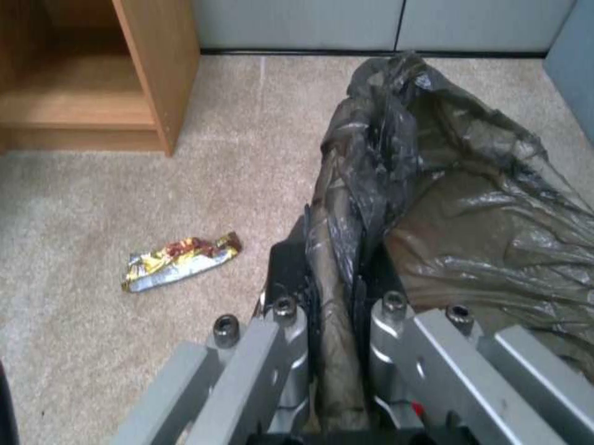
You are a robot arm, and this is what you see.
(1) Estimate how far from the lens pixel (129, 31) is. Roughly is fine.
Solution: 0.50 meters
(2) What is the distance between the camera and pixel (26, 276)? Roughly is fine.
Solution: 0.54 meters
(3) please estimate depth for pixel (554, 141)
Roughly is fine.
Solution: 0.66 meters
(4) What depth would a depth sensor at the camera report for pixel (44, 398)? Roughly is fine.
Solution: 0.45 meters
(5) What's the z-distance of pixel (28, 379) from the camera? Roughly is fine.
Solution: 0.46 meters
(6) Estimate the distance between the camera and pixel (89, 401). Roughly is fine.
Solution: 0.45 meters
(7) camera to pixel (259, 163) distance pls
Roughly is fine.
Solution: 0.66 meters
